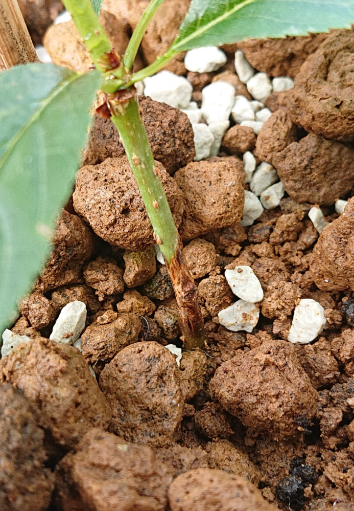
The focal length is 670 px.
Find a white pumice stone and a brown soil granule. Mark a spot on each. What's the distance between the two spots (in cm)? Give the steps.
White pumice stone: at (169, 89), depth: about 13.6 cm
Brown soil granule: at (158, 132), depth: about 11.7 cm
Offset in the image plane: about 1.2 cm
Depth offset = 13.6 - 11.7 = 1.9 cm
Straight-line distance = sqrt(offset in the image plane^2 + depth offset^2) = sqrt(1.2^2 + 1.9^2) = 2.2 cm
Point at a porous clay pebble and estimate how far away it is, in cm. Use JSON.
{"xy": [143, 393], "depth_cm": 9.7}
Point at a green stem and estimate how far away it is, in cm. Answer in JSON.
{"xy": [161, 218], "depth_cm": 9.6}
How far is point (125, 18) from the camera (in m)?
0.138
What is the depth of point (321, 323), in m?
0.114
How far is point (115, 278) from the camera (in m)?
0.116
